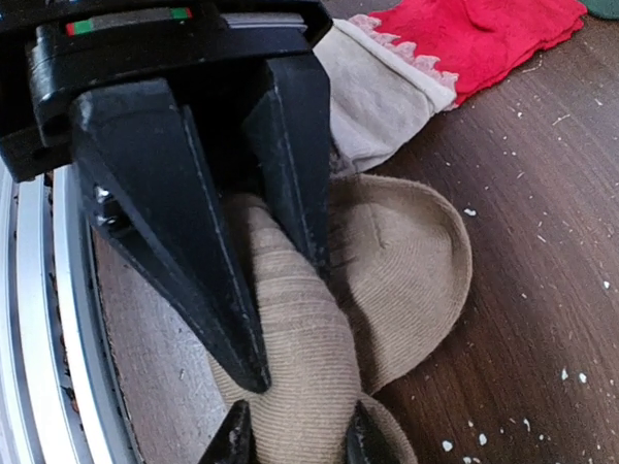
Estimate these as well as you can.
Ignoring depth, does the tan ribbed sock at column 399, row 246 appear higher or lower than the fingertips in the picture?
higher
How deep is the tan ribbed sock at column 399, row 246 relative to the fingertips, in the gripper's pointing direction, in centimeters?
3.7
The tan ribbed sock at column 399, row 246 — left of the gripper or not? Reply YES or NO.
NO
